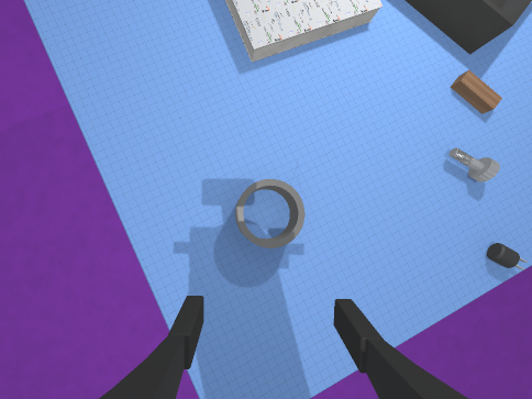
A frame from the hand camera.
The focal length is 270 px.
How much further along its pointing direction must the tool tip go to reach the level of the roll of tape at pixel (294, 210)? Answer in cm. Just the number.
28.4
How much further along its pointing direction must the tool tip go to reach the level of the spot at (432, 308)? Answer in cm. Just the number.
30.1
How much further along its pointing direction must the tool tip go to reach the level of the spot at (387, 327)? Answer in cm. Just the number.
29.0
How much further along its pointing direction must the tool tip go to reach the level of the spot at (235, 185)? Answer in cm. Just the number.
31.0
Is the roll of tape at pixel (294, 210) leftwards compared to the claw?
no
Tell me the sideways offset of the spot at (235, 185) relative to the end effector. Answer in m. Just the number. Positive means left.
0.027
